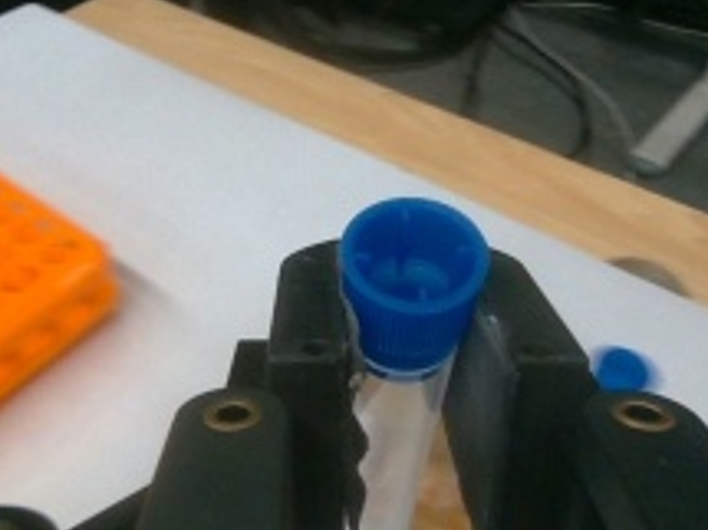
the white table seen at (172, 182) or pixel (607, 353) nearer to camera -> pixel (607, 353)
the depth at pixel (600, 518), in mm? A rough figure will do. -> about 68mm
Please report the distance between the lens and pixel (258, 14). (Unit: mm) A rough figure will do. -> about 1639mm
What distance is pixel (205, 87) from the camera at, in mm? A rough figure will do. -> about 521mm
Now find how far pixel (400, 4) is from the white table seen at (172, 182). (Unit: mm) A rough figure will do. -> about 1309mm
